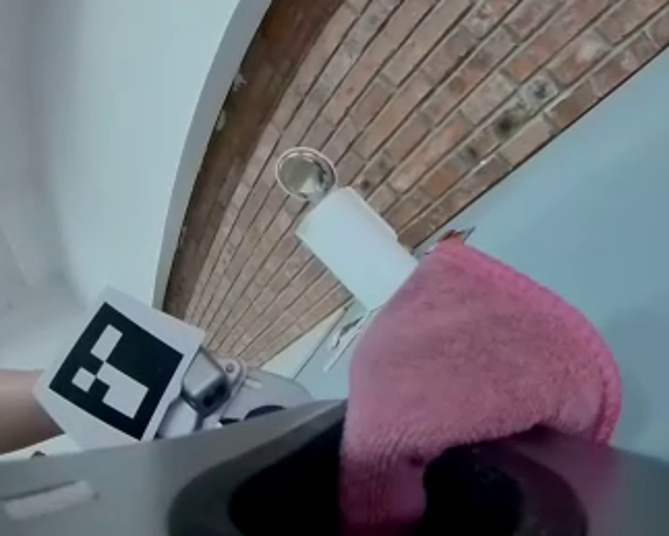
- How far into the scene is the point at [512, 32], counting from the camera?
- Maybe 415 mm.
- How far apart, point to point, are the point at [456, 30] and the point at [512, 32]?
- It's about 107 mm.
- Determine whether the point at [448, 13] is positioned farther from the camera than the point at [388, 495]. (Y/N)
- Y
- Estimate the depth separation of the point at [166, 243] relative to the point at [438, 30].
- By about 790 mm.
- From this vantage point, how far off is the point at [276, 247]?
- The depth is 1063 mm.
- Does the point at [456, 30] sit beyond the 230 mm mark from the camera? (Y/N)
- Y
